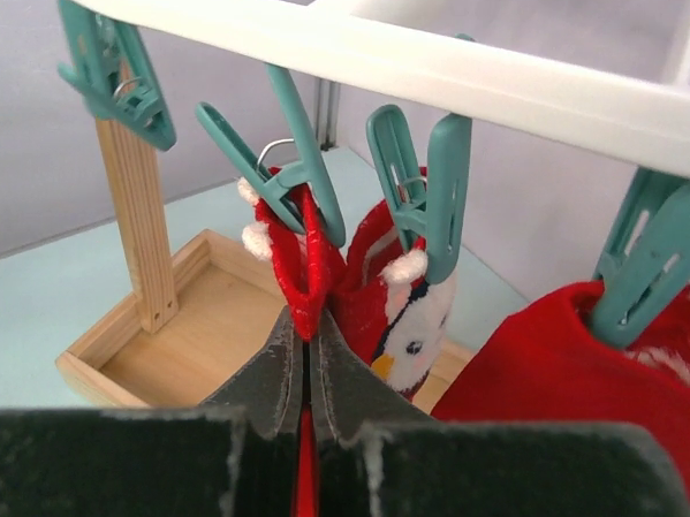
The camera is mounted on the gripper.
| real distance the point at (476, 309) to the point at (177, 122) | 501 mm. |
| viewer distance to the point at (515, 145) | 587 mm. |
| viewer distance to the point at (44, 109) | 604 mm. |
